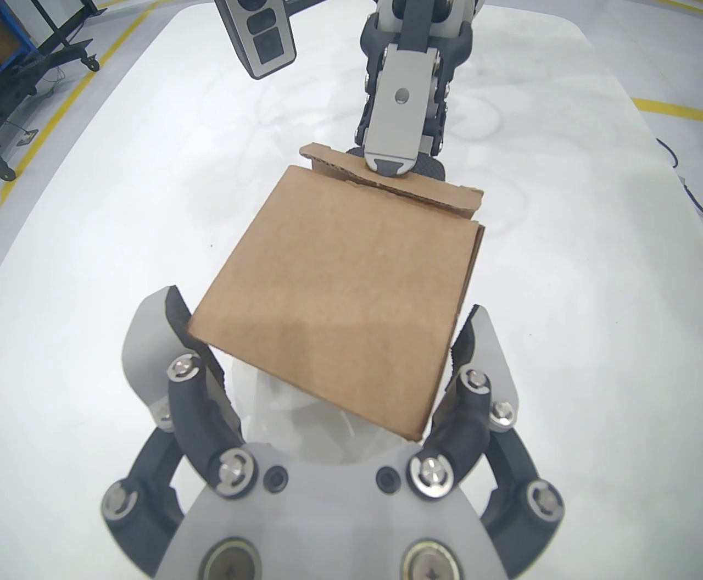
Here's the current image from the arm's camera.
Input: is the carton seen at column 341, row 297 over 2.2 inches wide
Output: yes
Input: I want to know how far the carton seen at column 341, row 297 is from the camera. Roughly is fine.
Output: Approximately 9 centimetres.
